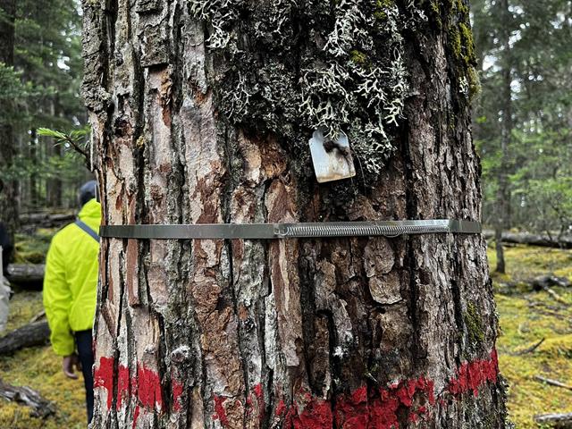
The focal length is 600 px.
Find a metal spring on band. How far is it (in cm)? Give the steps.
Location: (359, 231)
Opposite edges: (281, 234), (449, 229)
Size in the image = sqrt((449 - 281)^2 + (234 - 229)^2) = 168 px
True size ≈ 16.2 cm
Depth = focal length * true size / size in the image = 600 * 16.2 / 168 = 57.9 cm
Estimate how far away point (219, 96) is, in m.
0.578
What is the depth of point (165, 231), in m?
0.590
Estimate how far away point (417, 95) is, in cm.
60.9
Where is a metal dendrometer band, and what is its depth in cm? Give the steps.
Location: (292, 230)
Opposite edges: (99, 232), (480, 227)
Size in the image = sqrt((480 - 99)^2 + (232 - 227)^2) = 381 px
True size ≈ 37.1 cm
Depth = focal length * true size / size in the image = 600 * 37.1 / 381 = 58.4 cm
